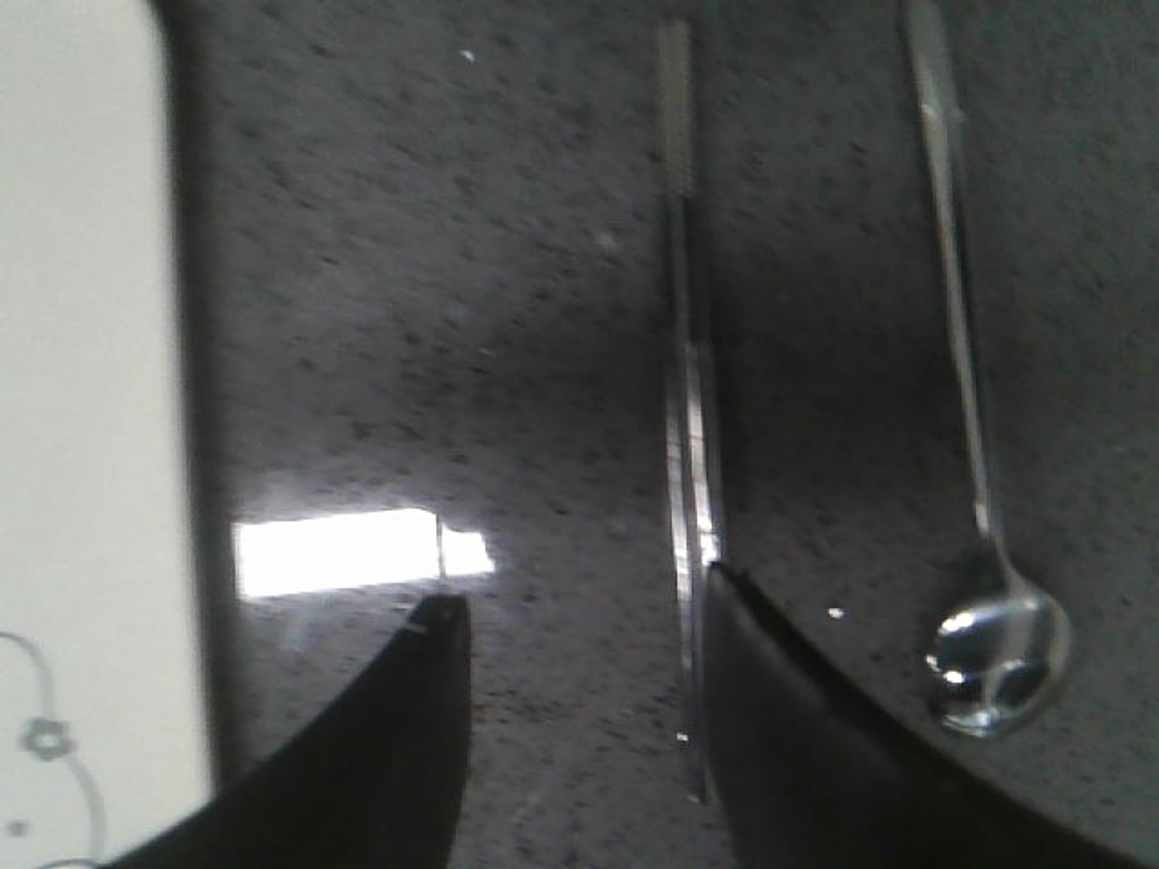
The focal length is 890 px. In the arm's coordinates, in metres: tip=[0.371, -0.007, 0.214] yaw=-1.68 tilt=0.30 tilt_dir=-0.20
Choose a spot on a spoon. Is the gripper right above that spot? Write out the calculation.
Spoon: pixel (1000, 650)
Spot straight below the gripper: (581, 519)
Gap right in the image ≈ 0.104 m
Gap up in the image ≈ -0.037 m
Image right, in the arm's axes = (cos(yaw), sin(yaw)) = (cos(-1.68), sin(-1.68)) = (-0.109, -0.994)
Image up, in the arm's axes = (-sin(yaw), cos(yaw)) = (0.994, -0.109)
Move = gap right × image right + gap up × image up = 0.104 × (-0.109, -0.994) + (-0.037) × (0.994, -0.109) = (-0.048, -0.099) m
New position = tip + move = (0.371, -0.007) + (-0.048, -0.099) = (0.323, -0.106) m
Length of the move = √((-0.048)² + (-0.099)²) = 0.110 m
Lined up (within 0.02 m)? 0.110 ≥ 0.02, so no
